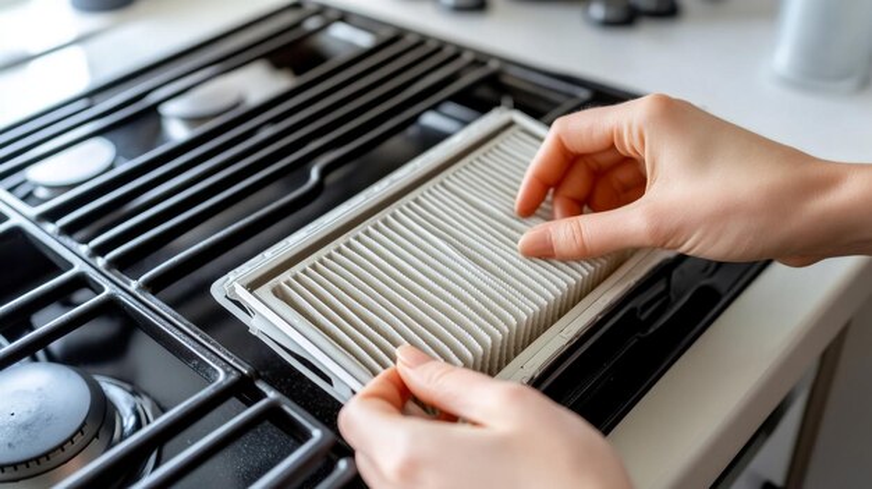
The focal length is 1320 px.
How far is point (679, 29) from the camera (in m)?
0.992
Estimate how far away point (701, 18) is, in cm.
101.1
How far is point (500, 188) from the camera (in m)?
0.740
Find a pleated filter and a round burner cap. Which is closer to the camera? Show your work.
Pleated filter: at (419, 265), depth: about 67.7 cm
Round burner cap: at (74, 165), depth: about 83.6 cm
Depths: 67.7 < 83.6
Closer: pleated filter
